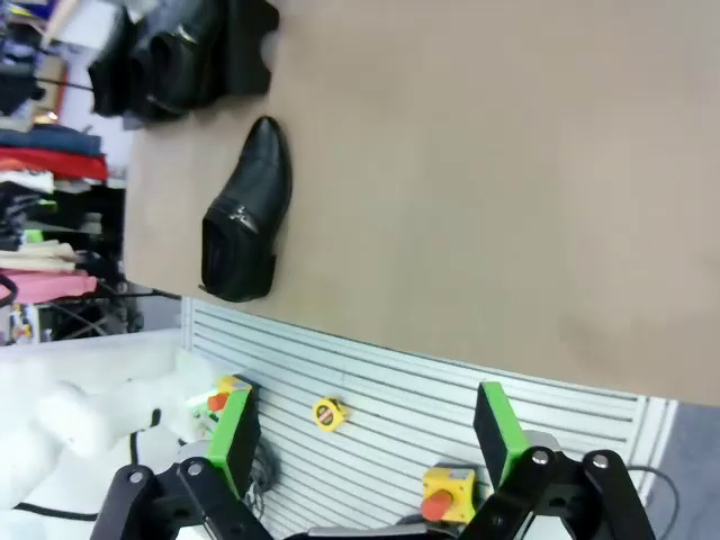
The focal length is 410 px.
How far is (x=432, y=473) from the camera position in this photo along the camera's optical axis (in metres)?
0.56

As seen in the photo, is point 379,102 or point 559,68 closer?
point 559,68

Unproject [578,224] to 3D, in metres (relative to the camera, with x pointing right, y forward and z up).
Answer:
(0.217, 0.361, 0.053)

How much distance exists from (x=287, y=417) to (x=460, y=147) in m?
0.62

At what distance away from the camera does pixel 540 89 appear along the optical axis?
37.1cm

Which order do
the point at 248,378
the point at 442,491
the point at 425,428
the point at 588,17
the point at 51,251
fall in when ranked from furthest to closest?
the point at 51,251 → the point at 248,378 → the point at 425,428 → the point at 442,491 → the point at 588,17

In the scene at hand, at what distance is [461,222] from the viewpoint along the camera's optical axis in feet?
1.42

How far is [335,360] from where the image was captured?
71.1 cm

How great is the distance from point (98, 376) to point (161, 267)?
1.29 metres

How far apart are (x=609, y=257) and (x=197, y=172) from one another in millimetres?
677

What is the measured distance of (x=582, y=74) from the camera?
34.2cm

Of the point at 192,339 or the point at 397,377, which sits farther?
the point at 192,339

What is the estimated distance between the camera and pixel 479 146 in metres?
0.41

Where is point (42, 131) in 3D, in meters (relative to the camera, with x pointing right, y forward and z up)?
(-1.305, 1.227, 0.605)

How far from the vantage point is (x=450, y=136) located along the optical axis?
0.43 metres

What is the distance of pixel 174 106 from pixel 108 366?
5.413 feet

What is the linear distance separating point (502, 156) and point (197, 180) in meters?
0.55

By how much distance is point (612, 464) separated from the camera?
8.8cm

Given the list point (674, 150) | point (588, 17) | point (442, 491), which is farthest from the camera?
point (442, 491)

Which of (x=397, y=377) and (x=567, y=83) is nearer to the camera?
(x=567, y=83)

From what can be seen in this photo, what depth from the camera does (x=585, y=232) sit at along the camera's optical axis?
0.36 metres

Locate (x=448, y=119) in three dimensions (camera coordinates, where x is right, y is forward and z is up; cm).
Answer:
(10.1, 43.3, 18.1)

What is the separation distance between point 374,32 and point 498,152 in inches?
9.77
